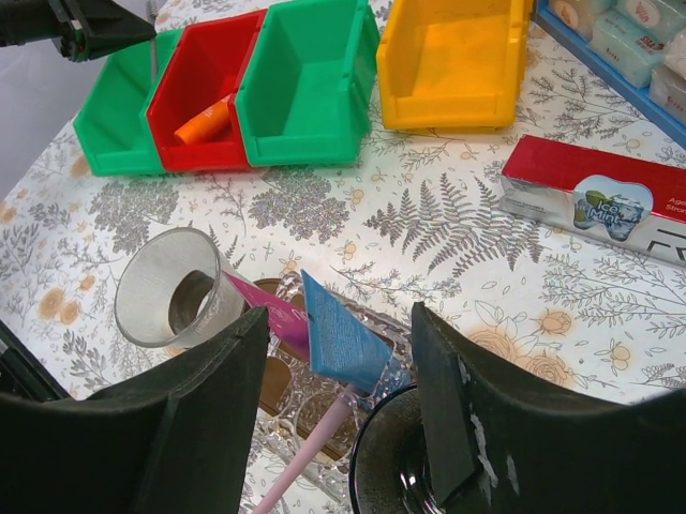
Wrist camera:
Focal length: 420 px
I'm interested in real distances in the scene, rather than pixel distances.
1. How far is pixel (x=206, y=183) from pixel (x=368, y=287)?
About 10.0 inches.
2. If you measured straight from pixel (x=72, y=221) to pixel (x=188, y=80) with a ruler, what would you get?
roughly 9.8 inches
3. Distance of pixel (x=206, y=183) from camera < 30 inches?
yes
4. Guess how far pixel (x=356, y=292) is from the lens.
Roughly 14.8 inches from the viewpoint.
